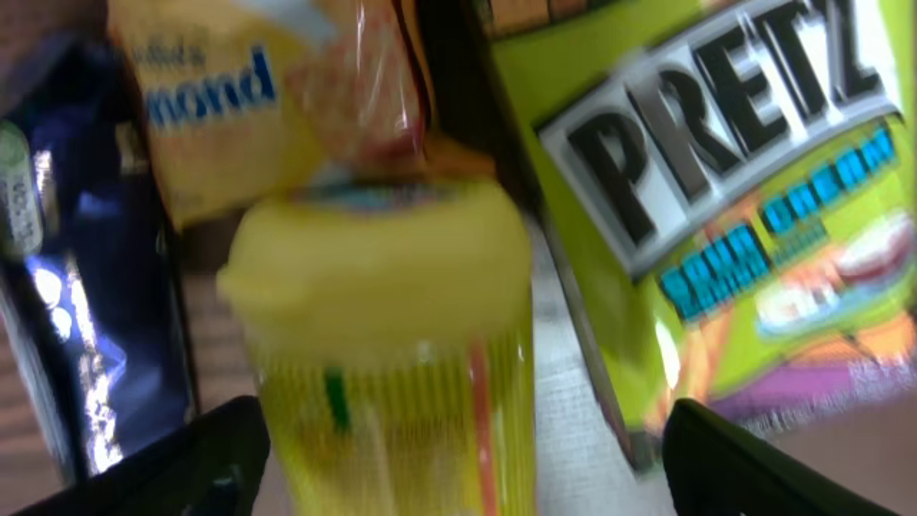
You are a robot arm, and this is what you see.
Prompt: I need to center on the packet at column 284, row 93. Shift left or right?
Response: left

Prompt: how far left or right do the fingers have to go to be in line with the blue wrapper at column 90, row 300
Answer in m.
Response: 0.079 meters to the left.

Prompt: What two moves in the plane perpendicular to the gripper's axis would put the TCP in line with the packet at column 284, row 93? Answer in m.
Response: Shift 0.028 meters to the left and 0.063 meters up.

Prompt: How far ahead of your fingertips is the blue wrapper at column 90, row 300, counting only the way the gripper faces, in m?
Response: Something like 0.014 meters.

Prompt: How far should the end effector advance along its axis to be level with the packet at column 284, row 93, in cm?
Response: Around 1.0 centimeters to go.

